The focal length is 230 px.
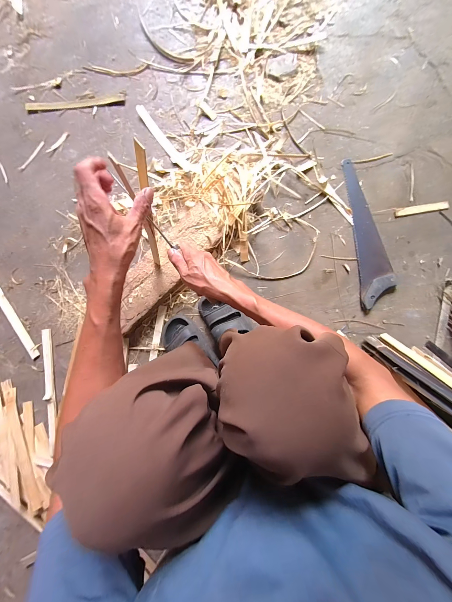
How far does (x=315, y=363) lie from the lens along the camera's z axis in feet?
0.517

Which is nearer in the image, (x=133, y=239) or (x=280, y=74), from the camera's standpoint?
(x=133, y=239)

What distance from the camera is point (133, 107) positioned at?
69.8 cm

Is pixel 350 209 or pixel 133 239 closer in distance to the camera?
pixel 133 239

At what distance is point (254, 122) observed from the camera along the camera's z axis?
677mm

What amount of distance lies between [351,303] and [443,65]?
0.777 m

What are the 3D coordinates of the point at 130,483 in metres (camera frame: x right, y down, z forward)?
(-0.062, 0.119, 0.147)

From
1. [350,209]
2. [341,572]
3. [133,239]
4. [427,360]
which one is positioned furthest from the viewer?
[350,209]

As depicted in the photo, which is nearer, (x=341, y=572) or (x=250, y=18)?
(x=341, y=572)

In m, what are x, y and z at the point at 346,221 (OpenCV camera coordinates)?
(0.349, -0.231, 0.655)

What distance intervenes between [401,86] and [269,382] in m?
0.995

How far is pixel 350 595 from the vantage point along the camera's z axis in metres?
0.151

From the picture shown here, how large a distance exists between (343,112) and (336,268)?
473 mm

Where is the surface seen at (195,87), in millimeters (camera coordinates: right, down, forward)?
(-93, -660, 695)

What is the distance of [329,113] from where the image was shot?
0.675 metres

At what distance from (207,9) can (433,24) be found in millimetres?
686

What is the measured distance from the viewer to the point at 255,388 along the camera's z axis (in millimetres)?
158

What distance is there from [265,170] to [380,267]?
1.409 ft

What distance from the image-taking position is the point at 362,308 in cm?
63.7

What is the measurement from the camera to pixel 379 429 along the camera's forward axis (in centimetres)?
23.0

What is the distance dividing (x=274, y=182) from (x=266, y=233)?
0.152 meters

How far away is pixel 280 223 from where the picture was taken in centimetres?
66.0

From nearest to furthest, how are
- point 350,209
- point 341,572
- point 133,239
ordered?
point 341,572 → point 133,239 → point 350,209
